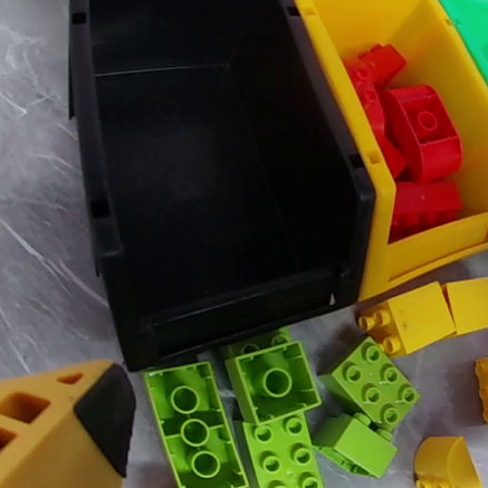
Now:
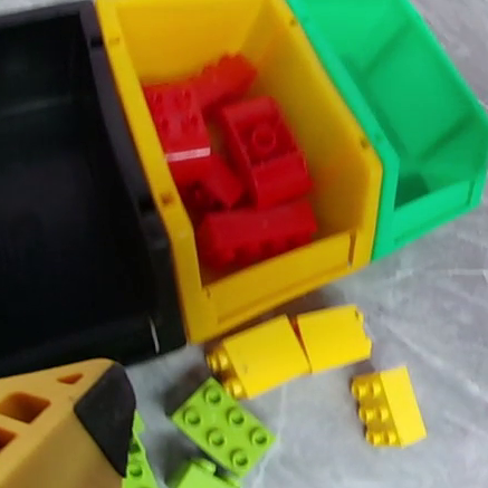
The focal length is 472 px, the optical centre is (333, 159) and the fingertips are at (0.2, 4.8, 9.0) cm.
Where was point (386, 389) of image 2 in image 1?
out of view
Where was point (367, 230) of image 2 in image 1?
out of view
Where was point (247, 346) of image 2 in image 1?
[407, 305]
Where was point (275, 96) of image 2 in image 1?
[430, 85]
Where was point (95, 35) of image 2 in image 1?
[289, 3]
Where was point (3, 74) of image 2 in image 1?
[175, 27]
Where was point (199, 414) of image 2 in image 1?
[358, 370]
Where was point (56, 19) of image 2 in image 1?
out of view
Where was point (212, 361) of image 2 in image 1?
[369, 321]
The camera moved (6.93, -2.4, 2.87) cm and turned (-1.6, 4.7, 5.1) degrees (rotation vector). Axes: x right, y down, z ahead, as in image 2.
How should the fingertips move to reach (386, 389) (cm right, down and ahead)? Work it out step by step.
In image 1: out of view, so can't triangulate
Estimated depth ~ 24.1 cm
Right of the camera ~ 3.0 cm
Down from the camera ~ 12.9 cm
Offset = (right, down, depth) - fingertips = (3.0, 12.9, 24.1) - (0.2, 4.8, 9.0) = (2.8, 8.1, 15.1) cm
Between the fingers? no
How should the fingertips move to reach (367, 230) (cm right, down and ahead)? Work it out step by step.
In image 1: out of view, so can't triangulate
Estimated depth ~ 26.5 cm
Right of the camera = (x - centre x) * depth / focal length = (367 - 333) * 26.5 / 472 = 1.9 cm
Down from the camera = (y - centre y) * depth / focal length = (230 - 159) * 26.5 / 472 = 4.0 cm
Offset = (right, down, depth) - fingertips = (1.9, 4.0, 26.5) - (0.2, 4.8, 9.0) = (1.7, -0.8, 17.5) cm
Between the fingers? no
